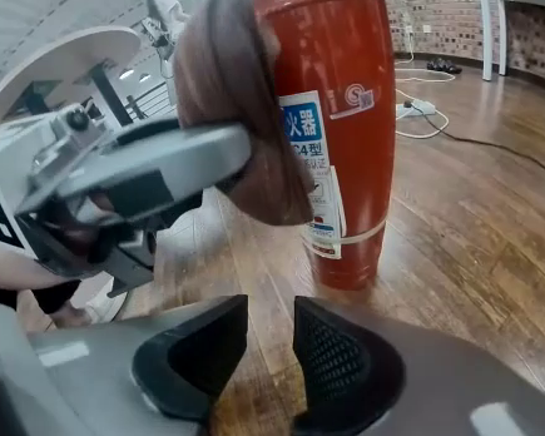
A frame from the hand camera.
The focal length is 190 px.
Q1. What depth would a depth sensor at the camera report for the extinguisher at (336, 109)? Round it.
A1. 10 centimeters

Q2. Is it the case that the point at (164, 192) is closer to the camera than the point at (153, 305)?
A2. yes

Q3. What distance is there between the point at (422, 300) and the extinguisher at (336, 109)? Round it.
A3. 31 centimeters

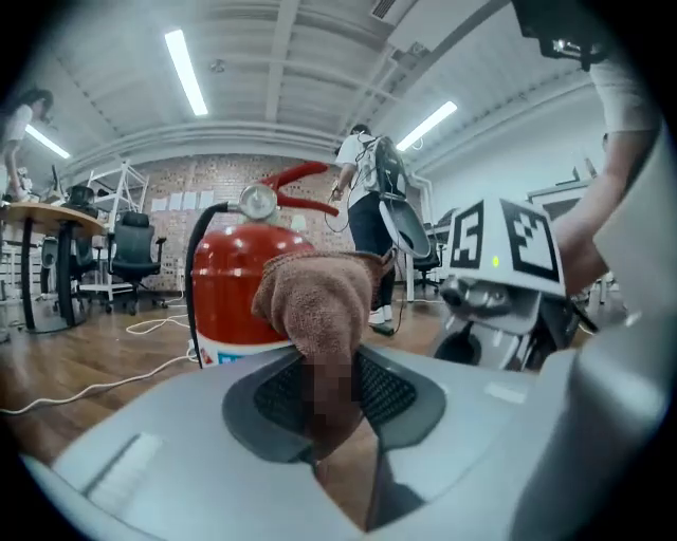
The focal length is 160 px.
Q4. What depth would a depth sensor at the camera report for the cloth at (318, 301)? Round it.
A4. 9 centimeters

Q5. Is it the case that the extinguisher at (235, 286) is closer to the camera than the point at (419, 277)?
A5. yes

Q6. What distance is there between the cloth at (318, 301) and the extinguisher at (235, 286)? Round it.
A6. 7 centimeters

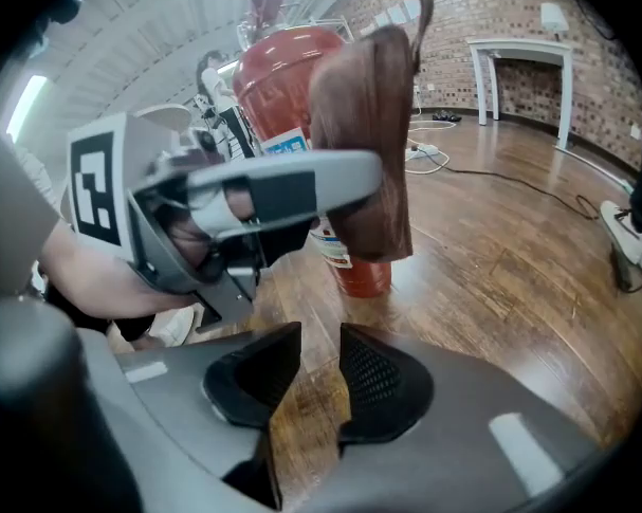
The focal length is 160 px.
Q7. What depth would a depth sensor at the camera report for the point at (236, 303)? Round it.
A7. 11 centimeters

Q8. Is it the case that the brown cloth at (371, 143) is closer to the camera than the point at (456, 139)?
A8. yes

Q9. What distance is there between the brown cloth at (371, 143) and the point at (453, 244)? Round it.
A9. 35 centimeters

